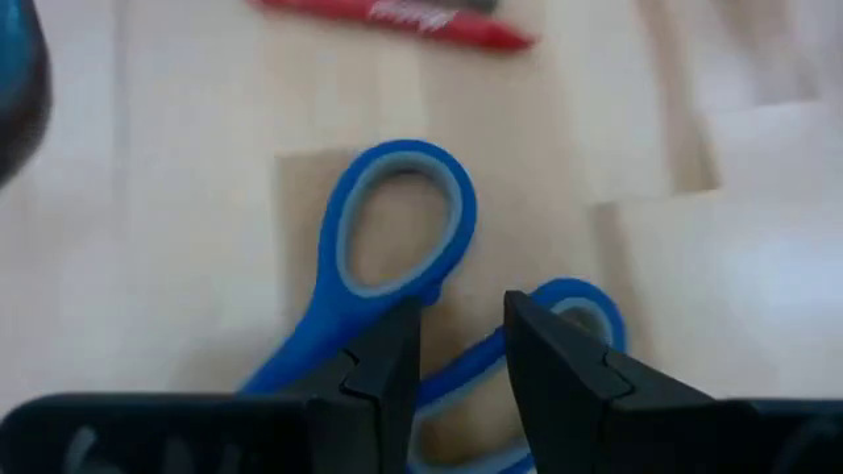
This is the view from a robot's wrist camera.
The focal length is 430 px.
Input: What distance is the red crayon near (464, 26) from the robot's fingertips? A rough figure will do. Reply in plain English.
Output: Close to 3 inches.
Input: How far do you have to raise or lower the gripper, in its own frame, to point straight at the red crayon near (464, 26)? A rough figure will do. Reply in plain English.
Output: You'd move 3 inches up.
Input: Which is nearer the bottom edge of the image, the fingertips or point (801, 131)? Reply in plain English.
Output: The fingertips are closer to the bottom edge than point (801, 131).
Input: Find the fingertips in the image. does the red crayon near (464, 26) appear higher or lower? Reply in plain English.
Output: The red crayon near (464, 26) is higher in the image.
